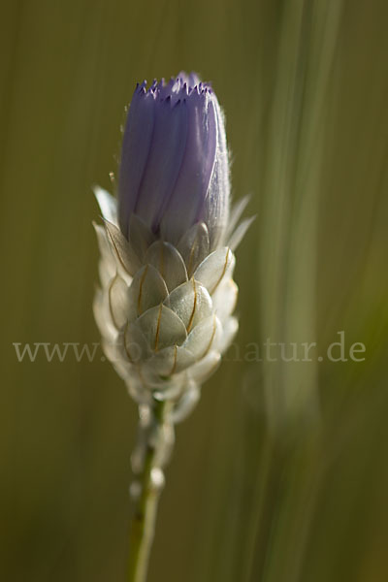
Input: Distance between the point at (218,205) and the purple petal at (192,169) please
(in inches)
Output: 0.2 inches
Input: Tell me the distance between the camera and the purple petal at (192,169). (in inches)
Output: 4.0 inches
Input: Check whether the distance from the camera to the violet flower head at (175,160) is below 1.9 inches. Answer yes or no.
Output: No
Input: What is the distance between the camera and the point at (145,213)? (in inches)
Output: 4.1 inches
